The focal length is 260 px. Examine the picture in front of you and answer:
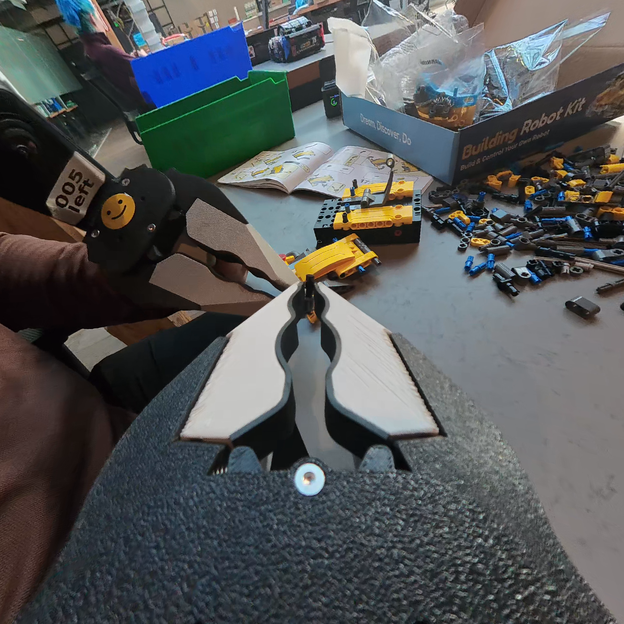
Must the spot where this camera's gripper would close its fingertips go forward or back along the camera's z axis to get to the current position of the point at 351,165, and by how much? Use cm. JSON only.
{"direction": "forward", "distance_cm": 22.7}

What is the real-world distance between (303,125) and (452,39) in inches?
14.59

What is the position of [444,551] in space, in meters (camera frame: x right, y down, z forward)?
(0.022, 0.039, 0.043)

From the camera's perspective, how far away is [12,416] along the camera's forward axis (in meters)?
0.19

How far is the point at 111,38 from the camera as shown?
3.07 meters

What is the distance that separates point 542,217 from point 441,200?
0.09m

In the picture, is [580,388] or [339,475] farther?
[580,388]

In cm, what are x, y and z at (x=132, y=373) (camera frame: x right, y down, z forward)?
(-25.2, 8.6, 36.7)

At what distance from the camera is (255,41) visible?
915 millimetres

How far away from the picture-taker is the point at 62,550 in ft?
0.56

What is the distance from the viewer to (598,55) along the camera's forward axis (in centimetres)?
31.0

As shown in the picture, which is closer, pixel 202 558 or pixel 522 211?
pixel 202 558

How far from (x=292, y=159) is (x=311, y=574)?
480mm

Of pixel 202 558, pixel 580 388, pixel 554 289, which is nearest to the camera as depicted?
pixel 202 558

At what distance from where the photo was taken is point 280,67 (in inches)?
29.02

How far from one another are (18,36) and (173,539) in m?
7.34

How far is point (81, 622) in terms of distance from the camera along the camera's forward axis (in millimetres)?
36

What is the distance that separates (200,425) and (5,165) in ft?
0.52

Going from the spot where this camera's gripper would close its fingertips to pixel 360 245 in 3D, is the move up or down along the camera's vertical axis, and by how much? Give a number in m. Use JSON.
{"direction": "up", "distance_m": 0.047}

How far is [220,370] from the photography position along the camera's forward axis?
0.08m

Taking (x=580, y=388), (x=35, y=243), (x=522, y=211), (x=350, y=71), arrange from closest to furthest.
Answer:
(x=580, y=388)
(x=522, y=211)
(x=35, y=243)
(x=350, y=71)

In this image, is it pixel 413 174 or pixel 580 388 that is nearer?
pixel 580 388

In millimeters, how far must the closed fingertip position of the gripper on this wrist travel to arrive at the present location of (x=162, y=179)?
123

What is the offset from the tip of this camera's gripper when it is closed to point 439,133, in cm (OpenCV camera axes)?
(13.8, -17.8, 12.9)

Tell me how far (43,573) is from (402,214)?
35.7 centimetres

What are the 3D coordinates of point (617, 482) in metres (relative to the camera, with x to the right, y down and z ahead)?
(0.142, 0.079, 0.122)

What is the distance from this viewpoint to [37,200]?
14.0cm
